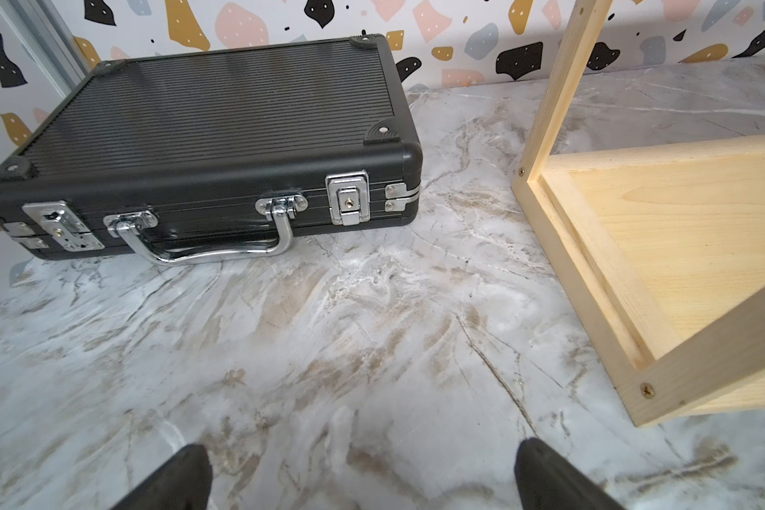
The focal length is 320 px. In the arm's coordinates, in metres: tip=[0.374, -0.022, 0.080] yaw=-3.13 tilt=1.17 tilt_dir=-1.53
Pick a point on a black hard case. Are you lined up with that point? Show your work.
Black hard case: pixel (208, 142)
Going straight down, the gripper lands at: (371, 495)
Gap right in the picture ~ -0.109 m
Gap up in the picture ~ 0.188 m
Picture right, in the arm's axes = (cos(yaw), sin(yaw)) = (cos(-3.13), sin(-3.13)) = (-1.000, -0.012)
Picture up, in the arm's axes = (-sin(yaw), cos(yaw)) = (0.012, -1.000)
Move = gap right * picture right + gap up * picture up = -0.109 * (-1.000, -0.012) + 0.188 * (0.012, -1.000) = (0.111, -0.187) m
Target = tip + move = (0.374, -0.022) + (0.111, -0.187) = (0.485, -0.209) m
Length of the move = sqrt(0.111**2 + (-0.187)**2) = 0.217 m
Lined up (within 0.02 m)? 0.217 >= 0.02, so no
